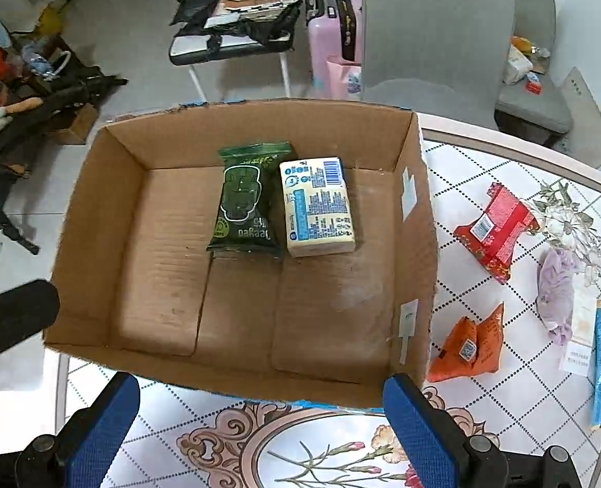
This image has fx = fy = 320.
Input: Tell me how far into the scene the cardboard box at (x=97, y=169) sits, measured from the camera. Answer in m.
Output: 0.306 m
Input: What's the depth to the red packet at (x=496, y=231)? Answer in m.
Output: 0.314 m
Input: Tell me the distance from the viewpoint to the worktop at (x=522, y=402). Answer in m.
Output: 0.278 m
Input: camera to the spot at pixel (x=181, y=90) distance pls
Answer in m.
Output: 1.450 m
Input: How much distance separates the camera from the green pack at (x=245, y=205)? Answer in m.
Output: 0.320 m
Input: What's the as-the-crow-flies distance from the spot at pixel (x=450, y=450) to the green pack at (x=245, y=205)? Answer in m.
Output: 0.287 m
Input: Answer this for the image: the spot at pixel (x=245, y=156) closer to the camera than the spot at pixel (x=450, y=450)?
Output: nope
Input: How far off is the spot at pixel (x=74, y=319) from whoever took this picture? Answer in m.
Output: 0.270 m
